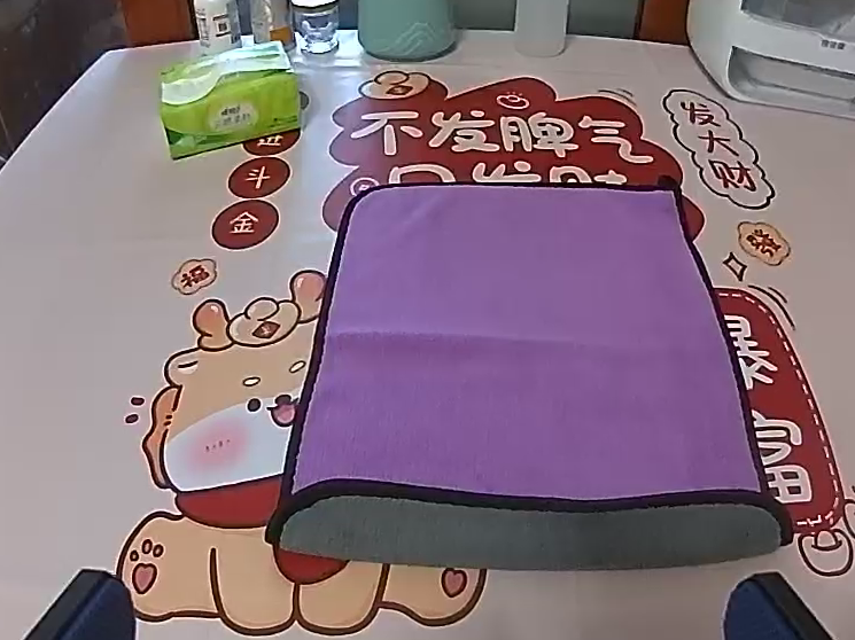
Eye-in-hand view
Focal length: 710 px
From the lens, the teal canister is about 0.698 meters away.
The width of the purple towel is 0.295 meters.
